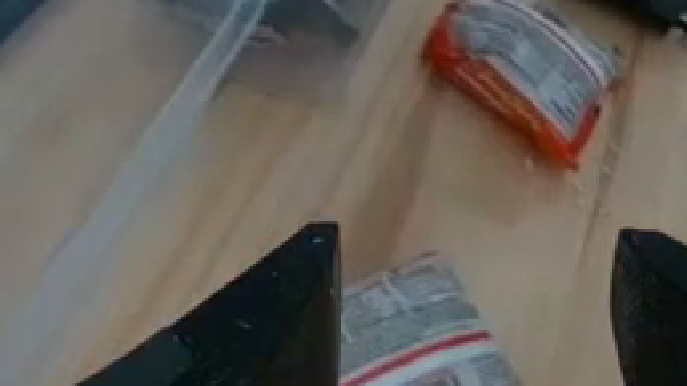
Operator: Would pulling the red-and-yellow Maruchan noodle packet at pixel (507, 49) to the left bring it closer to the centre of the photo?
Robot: yes
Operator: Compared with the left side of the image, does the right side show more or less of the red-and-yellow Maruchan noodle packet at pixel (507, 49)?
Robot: more
